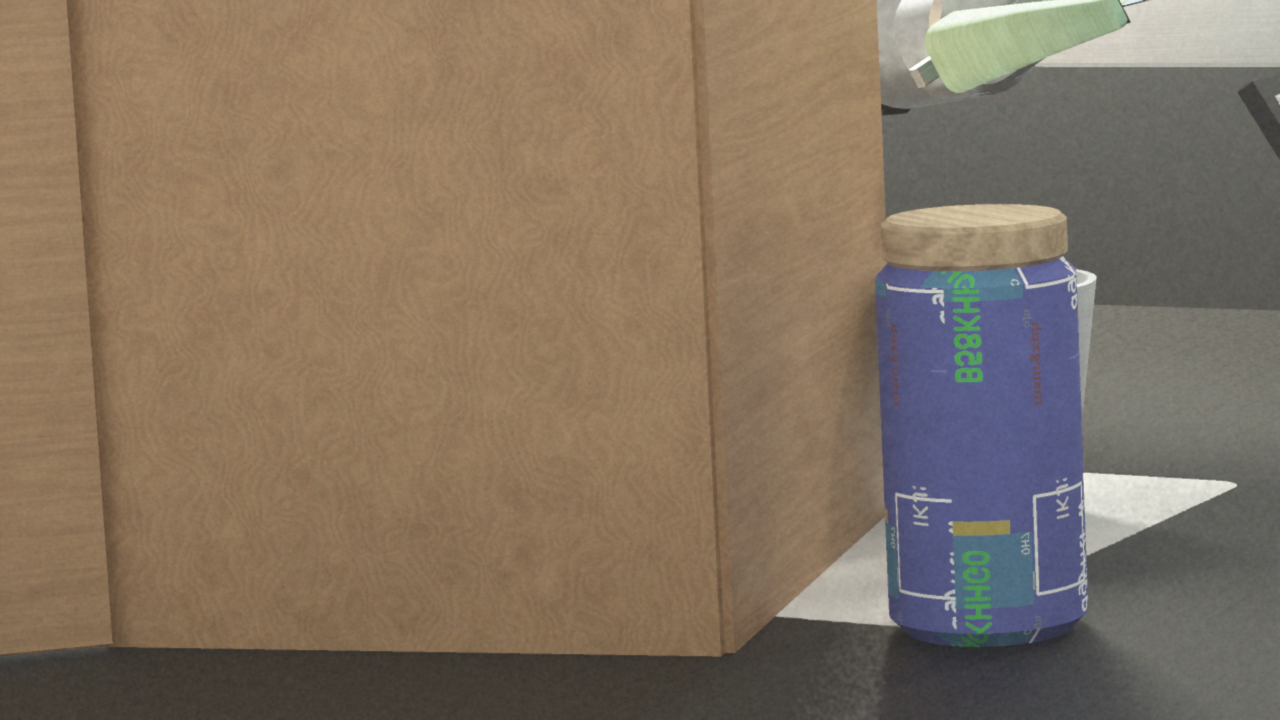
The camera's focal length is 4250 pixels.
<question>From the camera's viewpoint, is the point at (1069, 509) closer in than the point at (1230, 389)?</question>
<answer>Yes.</answer>
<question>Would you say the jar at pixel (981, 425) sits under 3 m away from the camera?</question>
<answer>Yes.</answer>
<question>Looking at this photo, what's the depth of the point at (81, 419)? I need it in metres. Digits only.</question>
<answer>1.50</answer>
